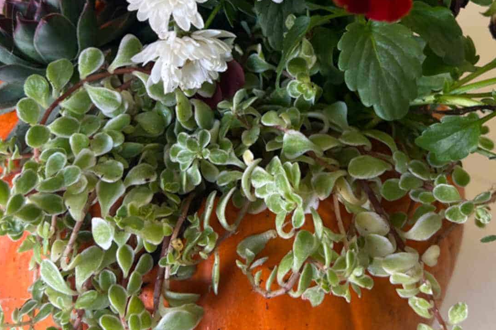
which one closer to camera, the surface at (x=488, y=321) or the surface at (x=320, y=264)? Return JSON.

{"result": "surface at (x=320, y=264)"}

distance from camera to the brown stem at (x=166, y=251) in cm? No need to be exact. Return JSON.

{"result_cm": 48}

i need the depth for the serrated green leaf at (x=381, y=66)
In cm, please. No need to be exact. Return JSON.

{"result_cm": 47}

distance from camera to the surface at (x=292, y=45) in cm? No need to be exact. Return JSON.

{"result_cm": 49}

